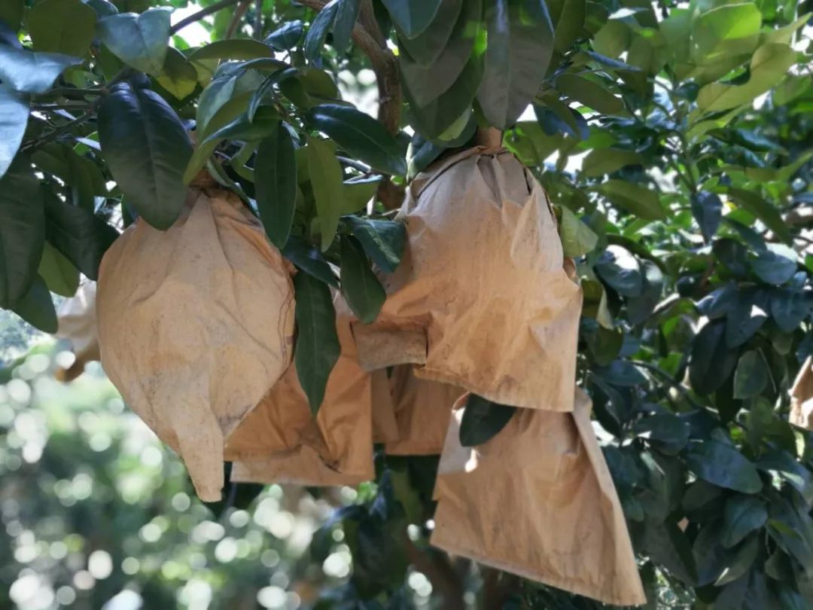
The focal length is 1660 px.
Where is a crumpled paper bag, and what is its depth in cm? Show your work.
Location: (196, 326)
Edge pixels: (199, 192), (199, 495)
Size in pixels = 495 - 192 = 303 px
Real size ≈ 25.2 cm
Depth = focal length · real size / size in pixels = 1660 · 25.2 / 303 = 138.1 cm
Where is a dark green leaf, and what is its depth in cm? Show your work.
Location: (145, 151)
Edge pixels: (123, 83), (168, 226)
Size in pixels = √((168 - 123)² + (226 - 83)²) = 150 px
Real size ≈ 12.1 cm
Depth = focal length · real size / size in pixels = 1660 · 12.1 / 150 = 133.9 cm
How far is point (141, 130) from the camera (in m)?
1.33
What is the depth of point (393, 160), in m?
1.38
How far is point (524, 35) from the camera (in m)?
1.25
